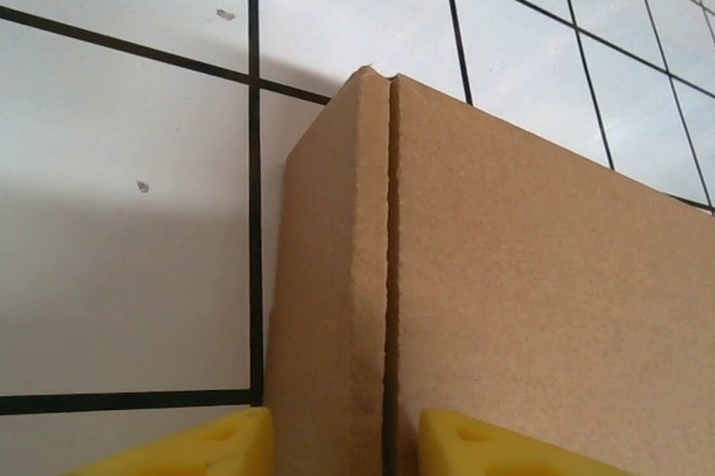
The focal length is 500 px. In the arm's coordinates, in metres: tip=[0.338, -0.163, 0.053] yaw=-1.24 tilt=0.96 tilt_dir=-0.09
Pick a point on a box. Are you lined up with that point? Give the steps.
Box: at (472, 270)
Where the gripper would land, going straight down: (344, 433)
Gap right in the image ≈ 0.030 m
Gap up in the image ≈ 0.035 m
Image right, in the arm's axes = (cos(yaw), sin(yaw)) = (cos(-1.24), sin(-1.24)) = (0.325, -0.946)
Image up, in the arm's axes = (-sin(yaw), cos(yaw)) = (0.946, 0.325)
Move = gap right · image right + gap up · image up = 0.030 · (0.325, -0.946) + 0.035 · (0.946, 0.325) = (0.043, -0.017) m
New position = tip + move = (0.338, -0.163) + (0.043, -0.017) = (0.381, -0.180) m
Distance to move = √(0.043² + (-0.017)²) = 0.046 m
Lined up (within 0.02 m)? 0.046 ≥ 0.02, so no
